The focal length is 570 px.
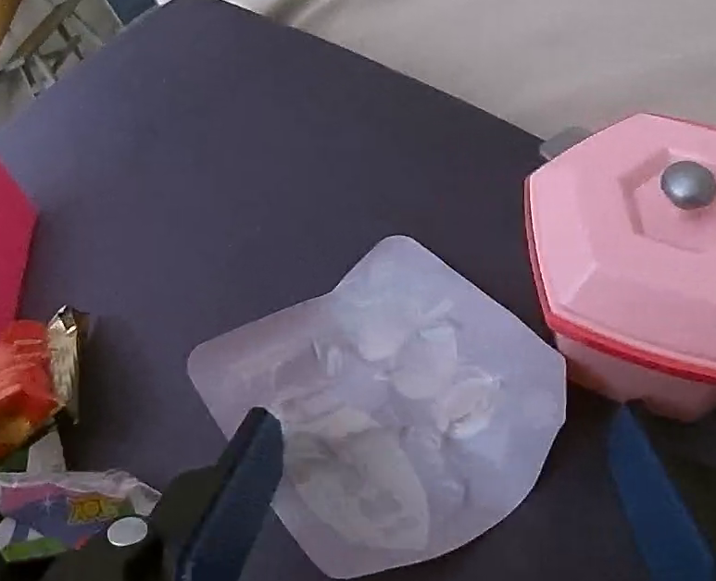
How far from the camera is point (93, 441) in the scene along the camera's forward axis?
157mm

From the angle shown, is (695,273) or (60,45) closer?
(695,273)

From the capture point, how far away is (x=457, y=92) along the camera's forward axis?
25.0cm

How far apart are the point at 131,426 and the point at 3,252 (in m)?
0.114

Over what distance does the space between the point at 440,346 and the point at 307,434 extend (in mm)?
38

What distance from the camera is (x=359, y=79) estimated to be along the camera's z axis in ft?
0.718

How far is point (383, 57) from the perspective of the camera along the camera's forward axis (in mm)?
291

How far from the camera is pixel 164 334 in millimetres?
171

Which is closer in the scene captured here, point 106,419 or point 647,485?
point 647,485

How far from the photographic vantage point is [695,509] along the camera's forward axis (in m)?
0.070

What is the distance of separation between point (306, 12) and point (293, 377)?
0.308 metres

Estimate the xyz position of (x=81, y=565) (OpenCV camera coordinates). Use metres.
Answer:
(-0.043, 0.041, 0.072)

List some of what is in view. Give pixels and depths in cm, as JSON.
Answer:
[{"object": "pink toy pot", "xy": [676, 270], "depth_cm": 9.1}, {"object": "translucent white plastic bag", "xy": [389, 400], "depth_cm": 13.1}, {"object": "colourful plastic wrapper", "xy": [45, 507], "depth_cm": 11.5}]

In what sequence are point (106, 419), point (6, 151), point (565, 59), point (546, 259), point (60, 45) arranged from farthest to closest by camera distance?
point (60, 45)
point (6, 151)
point (565, 59)
point (106, 419)
point (546, 259)

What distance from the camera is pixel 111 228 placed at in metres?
0.215

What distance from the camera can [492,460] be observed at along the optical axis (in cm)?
11.4

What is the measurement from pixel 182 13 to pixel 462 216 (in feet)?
0.913

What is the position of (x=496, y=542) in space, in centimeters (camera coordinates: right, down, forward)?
(2.7, 5.3, 10.9)
